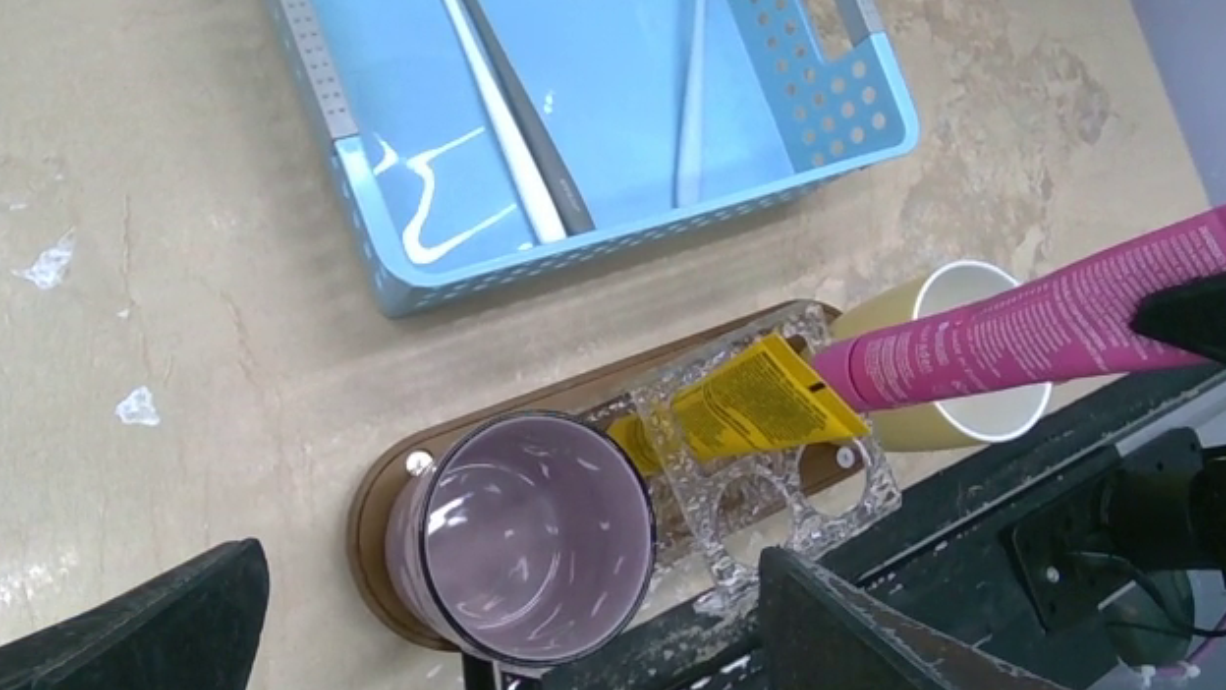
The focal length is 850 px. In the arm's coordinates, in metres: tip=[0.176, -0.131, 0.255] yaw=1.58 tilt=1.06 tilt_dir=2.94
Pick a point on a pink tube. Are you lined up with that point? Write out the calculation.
Pink tube: pixel (1046, 333)
Where the gripper would land if lowered vertically: (334, 572)
Gap right in the picture ≈ 0.171 m
Gap up in the picture ≈ 0.068 m
Picture right, in the arm's axes = (cos(yaw), sin(yaw)) = (cos(1.58), sin(1.58)) = (-0.009, 1.000)
Picture up, in the arm's axes = (-sin(yaw), cos(yaw)) = (-1.000, -0.009)
Move = gap right × picture right + gap up × picture up = 0.171 × (-0.009, 1.000) + 0.068 × (-1.000, -0.009) = (-0.070, 0.170) m
Target = tip + move = (0.176, -0.131) + (-0.070, 0.170) = (0.106, 0.039) m
Distance to move = √((-0.070)² + 0.170²) = 0.184 m
Lined up (within 0.02 m)? 0.184 ≥ 0.02, so no
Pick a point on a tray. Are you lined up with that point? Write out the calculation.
Tray: pixel (808, 116)
Where the gripper would land if lowered vertically: (334, 572)
Gap right in the picture ≈ 0.246 m
Gap up in the picture ≈ 0.259 m
Picture right, in the arm's axes = (cos(yaw), sin(yaw)) = (cos(1.58), sin(1.58)) = (-0.009, 1.000)
Picture up, in the arm's axes = (-sin(yaw), cos(yaw)) = (-1.000, -0.009)
Move = gap right × picture right + gap up × picture up = 0.246 × (-0.009, 1.000) + 0.259 × (-1.000, -0.009) = (-0.261, 0.244) m
Target = tip + move = (0.176, -0.131) + (-0.261, 0.244) = (-0.085, 0.113) m
Distance to move = √((-0.261)² + 0.244²) = 0.357 m
Lined up (within 0.02 m)? 0.357 ≥ 0.02, so no
